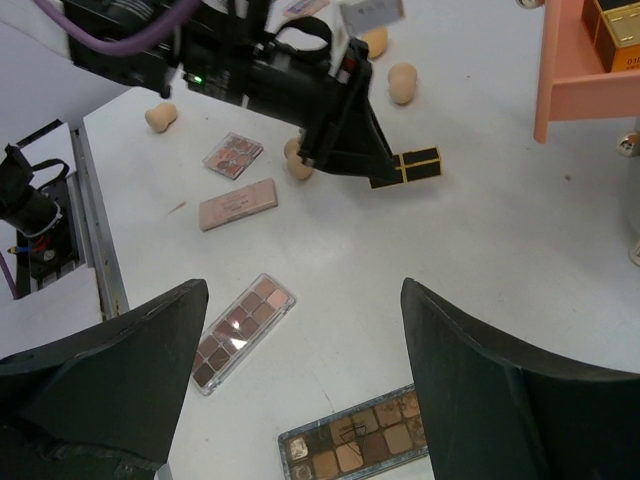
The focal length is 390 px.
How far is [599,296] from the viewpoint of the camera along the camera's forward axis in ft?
1.08

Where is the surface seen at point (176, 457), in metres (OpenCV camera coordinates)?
(-0.133, 0.195, 0.358)

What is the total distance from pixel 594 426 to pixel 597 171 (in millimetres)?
432

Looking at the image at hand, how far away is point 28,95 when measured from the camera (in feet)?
2.45

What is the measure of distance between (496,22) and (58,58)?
0.77 m

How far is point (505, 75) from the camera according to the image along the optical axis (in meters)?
0.50

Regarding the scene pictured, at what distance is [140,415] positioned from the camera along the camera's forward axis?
94mm

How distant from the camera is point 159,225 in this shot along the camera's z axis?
540 millimetres

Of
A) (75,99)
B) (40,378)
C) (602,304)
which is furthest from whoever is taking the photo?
(75,99)

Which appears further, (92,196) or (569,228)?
(92,196)

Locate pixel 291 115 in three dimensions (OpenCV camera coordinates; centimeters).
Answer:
(-2.4, -11.0, 33.0)

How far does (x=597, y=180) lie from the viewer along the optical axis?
38.7cm

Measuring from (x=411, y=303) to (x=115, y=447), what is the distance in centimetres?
9.5

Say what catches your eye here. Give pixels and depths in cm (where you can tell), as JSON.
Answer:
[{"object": "lipstick tube", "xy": [413, 166], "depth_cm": 38.8}, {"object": "orange drawer", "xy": [580, 80], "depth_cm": 20.3}, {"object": "peach sponge", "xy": [298, 162]}, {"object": "pink eyeshadow palette", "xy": [243, 331], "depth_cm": 40.7}, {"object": "gold box", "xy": [615, 20]}, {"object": "brown eyeshadow palette", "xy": [354, 440], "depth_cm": 31.8}]

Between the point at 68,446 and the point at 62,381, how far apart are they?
0.01 meters

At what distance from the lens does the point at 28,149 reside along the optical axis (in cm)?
77.9

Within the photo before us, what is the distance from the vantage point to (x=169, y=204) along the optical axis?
557 millimetres

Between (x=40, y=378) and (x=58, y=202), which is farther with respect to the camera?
(x=58, y=202)
